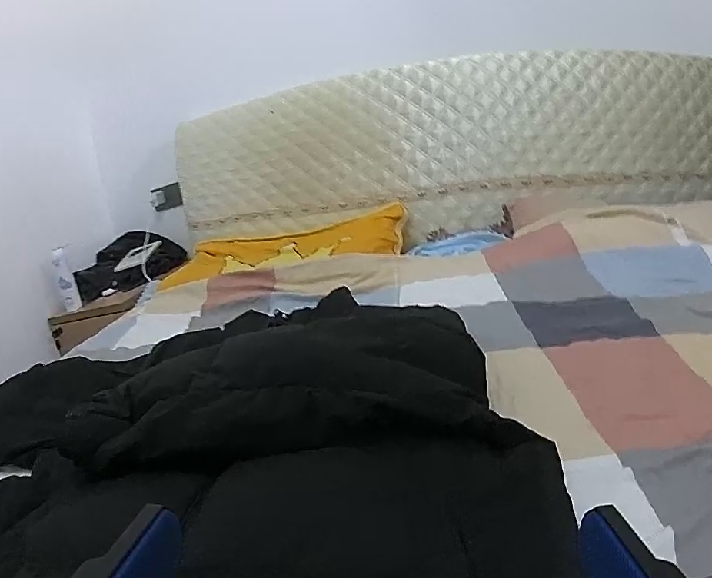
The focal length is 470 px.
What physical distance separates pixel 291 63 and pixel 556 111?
76.8 cm

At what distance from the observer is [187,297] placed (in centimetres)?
106.3

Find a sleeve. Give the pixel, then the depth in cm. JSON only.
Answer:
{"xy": [0, 426], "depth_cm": 53.7}

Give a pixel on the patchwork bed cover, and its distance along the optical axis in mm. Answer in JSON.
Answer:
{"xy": [692, 387], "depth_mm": 426}

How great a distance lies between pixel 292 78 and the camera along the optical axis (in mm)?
1332

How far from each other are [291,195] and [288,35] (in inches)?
20.30

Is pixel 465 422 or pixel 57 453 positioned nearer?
pixel 465 422

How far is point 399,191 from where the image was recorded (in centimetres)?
124.9

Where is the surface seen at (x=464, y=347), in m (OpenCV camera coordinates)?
(0.108, 0.057, 0.465)

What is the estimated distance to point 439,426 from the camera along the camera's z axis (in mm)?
379

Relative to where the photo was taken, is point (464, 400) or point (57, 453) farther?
point (57, 453)

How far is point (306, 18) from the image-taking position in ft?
4.147

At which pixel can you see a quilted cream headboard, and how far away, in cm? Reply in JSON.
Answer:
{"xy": [461, 126], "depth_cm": 116.6}

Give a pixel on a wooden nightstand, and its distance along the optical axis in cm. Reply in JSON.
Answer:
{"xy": [92, 318], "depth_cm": 129.2}

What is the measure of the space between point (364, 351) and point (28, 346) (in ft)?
4.473

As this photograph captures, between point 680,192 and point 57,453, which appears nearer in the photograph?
point 57,453

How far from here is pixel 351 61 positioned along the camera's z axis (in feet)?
4.176

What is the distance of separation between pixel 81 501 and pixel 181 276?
0.882m

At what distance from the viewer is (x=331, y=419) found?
37.9 cm

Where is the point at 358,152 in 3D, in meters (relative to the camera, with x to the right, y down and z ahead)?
(0.005, -0.372, 1.251)

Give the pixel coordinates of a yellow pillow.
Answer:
(300,245)

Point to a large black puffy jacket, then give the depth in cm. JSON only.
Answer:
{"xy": [323, 480], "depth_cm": 33.7}

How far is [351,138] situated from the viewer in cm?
124.9
